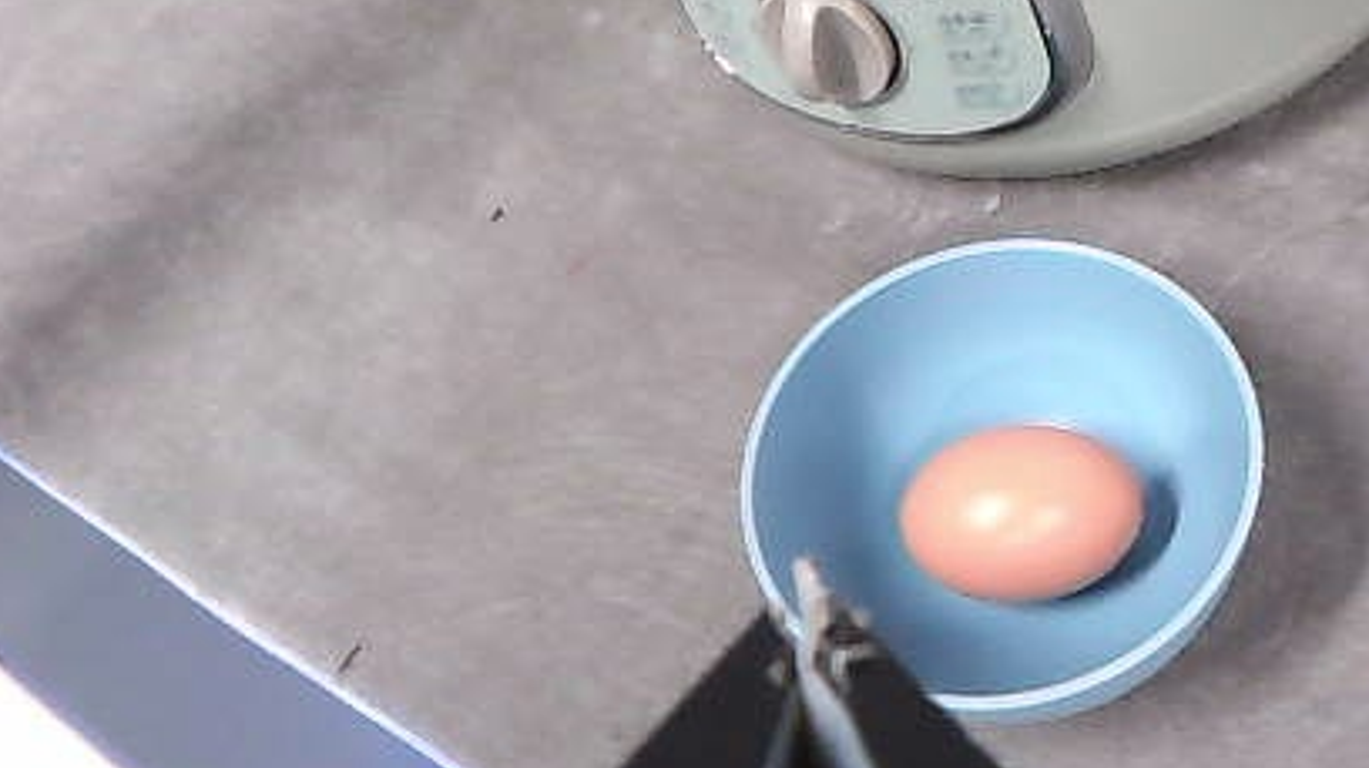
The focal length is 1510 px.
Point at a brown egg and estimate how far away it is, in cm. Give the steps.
Pixel: (1031, 508)
Endpoints: (900, 514), (1142, 514)
Size in pixels = 1142 - 900 = 242 px
Real size ~ 5.8 cm
Depth = focal length * real size / size in pixels = 1510 * 5.8 / 242 = 36.2 cm
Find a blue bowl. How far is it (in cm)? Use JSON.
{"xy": [1018, 330], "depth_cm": 39.0}
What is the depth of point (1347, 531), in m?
0.369
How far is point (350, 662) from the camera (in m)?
0.437
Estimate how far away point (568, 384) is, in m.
0.468
